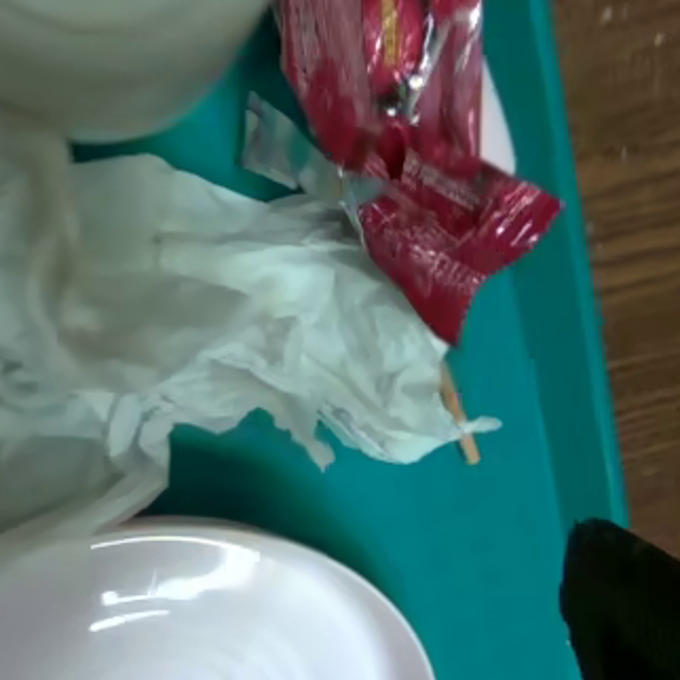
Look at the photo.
Q1. Is the red snack wrapper at [417, 131] at a distance of less than 5.9 cm from the tips of the gripper fingers?
A1. no

Q2. How far off is the crumpled white napkin at [112, 300] from the fingertips in each gripper direction? A rough figure will do. Reply in plain English.
A2. Estimate: 3 cm left, 1 cm up and 5 cm forward.

Q3. From the wrist cam's point of view, where is the white cup at [91, 5] relative to the gripper's aim, horizontally and vertically? A rough figure will do. Reply in plain English.
A3. You'd go 2 cm left and 7 cm up.

Q4. Left of the end effector or right of it, where's the white plate at [197, 607]? Reply in plain English.
A4. Left.

Q5. The white plate at [197, 607] — how far ahead of the fingertips along the approach axis? A rough figure will do. Reply in plain English.
A5. Around 8 cm forward.

Q6. How far forward until the jaws are level with the white cup at [91, 5]? A rough figure will do. Reply in plain English.
A6. Roughly 3 cm.

